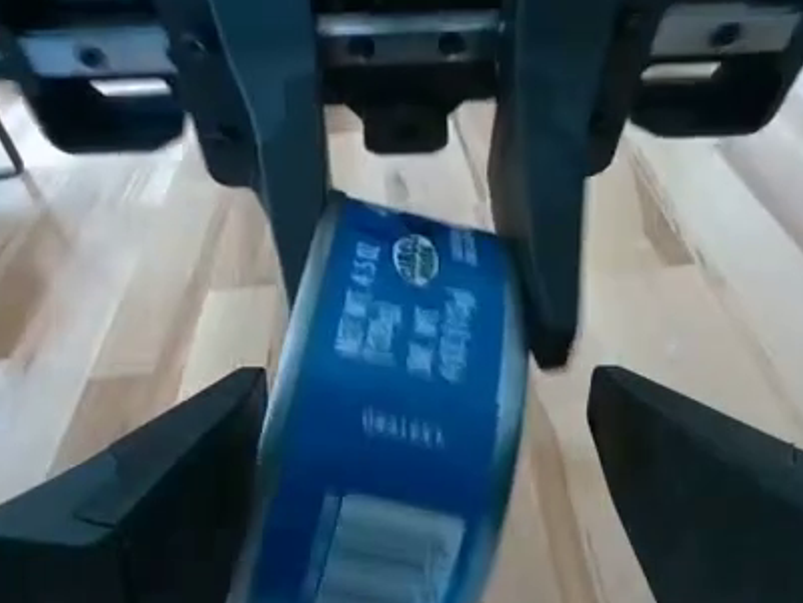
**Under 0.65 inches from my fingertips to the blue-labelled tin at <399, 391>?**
nope

